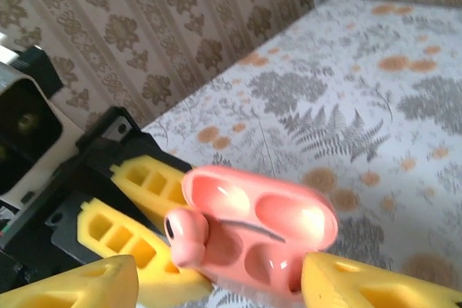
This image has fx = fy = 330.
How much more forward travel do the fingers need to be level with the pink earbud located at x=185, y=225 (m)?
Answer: Ignoring sideways offset, the pink earbud located at x=185, y=225 is ahead of the fingertips along the tool axis by 0.028m.
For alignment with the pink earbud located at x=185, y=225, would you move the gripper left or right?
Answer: Compared with the jaws, the pink earbud located at x=185, y=225 is off to the left.
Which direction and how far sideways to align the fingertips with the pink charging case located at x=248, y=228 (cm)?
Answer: The horizontal offset in the image from the tool tip to the pink charging case located at x=248, y=228 is 1.1cm right.
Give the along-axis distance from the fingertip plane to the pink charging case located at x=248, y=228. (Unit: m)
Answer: The approach-axis offset between the TCP and the pink charging case located at x=248, y=228 is 0.030m.
